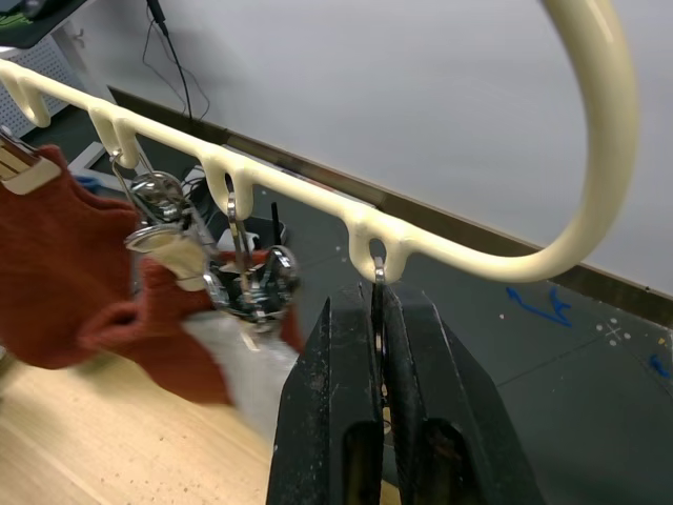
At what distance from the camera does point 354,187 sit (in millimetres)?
1268

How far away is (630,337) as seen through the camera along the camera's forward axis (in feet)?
3.393

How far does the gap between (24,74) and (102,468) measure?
28.1 cm

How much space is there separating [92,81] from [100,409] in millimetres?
936

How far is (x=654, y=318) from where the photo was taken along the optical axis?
41.88 inches

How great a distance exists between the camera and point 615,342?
3.380ft

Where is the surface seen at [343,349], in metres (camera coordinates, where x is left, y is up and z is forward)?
(-0.001, -0.017, 0.071)

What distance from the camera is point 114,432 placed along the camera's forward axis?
31.3 centimetres

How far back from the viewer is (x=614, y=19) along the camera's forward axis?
7.0cm

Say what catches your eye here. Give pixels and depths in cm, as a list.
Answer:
- metal clip (379, 275): 9.9 cm

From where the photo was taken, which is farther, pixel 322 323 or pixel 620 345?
pixel 620 345

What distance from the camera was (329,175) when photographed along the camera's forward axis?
1278 mm

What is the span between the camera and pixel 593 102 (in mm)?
76

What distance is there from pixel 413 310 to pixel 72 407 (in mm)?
353

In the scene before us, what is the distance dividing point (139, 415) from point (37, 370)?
10.4 centimetres

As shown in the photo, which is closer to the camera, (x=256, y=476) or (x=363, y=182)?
(x=256, y=476)

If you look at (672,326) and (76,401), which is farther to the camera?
(672,326)

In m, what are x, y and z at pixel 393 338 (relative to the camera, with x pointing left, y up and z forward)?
(-0.011, -0.016, 0.077)
